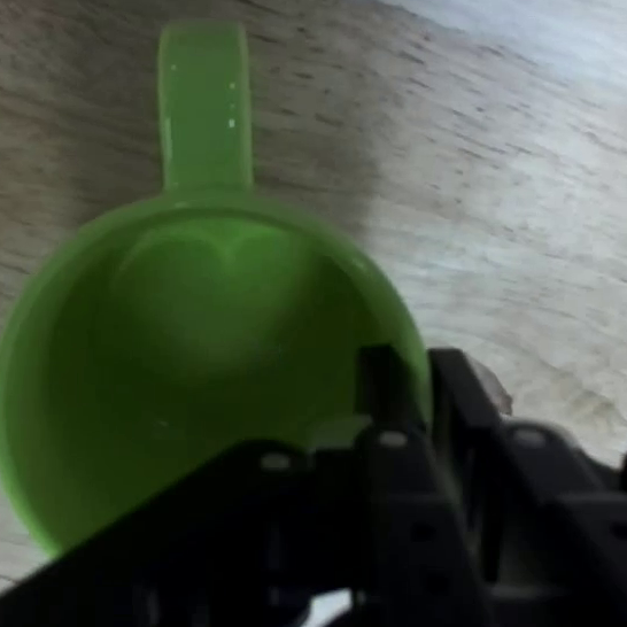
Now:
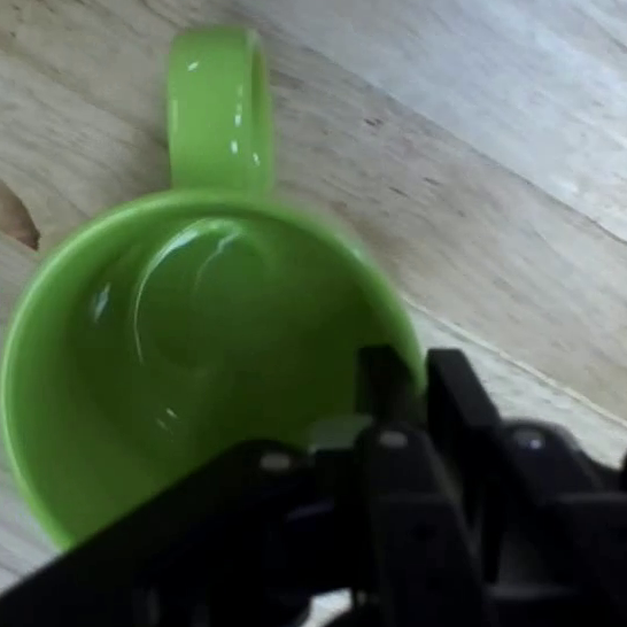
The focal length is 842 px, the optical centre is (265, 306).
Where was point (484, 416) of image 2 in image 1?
on the gripper
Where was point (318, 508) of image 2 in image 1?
on the gripper
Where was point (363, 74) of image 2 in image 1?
out of view
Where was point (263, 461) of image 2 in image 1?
on the gripper
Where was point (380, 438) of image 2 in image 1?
on the gripper
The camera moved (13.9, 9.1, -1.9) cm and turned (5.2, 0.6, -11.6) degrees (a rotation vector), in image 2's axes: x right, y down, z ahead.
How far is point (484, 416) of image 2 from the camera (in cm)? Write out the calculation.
Same point in image 1: it moves with the camera, so can't triangulate
Depth by eye ≈ 13.9 cm
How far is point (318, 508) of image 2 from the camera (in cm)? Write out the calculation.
Same point in image 1: it moves with the camera, so can't triangulate
Depth by eye ≈ 12.1 cm
